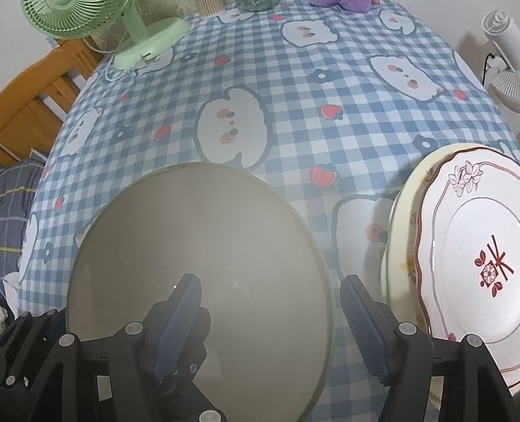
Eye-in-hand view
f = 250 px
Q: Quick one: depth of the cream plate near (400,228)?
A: ~133 millimeters
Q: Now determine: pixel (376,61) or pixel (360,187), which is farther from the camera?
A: Pixel (376,61)
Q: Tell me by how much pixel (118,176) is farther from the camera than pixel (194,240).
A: ~110 millimeters
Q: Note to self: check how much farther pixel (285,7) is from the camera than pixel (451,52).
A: ~114 millimeters
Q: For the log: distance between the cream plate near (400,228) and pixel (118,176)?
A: ~277 millimeters
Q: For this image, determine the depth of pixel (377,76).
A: ~243 millimeters
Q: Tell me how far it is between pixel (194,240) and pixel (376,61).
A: ~307 millimeters
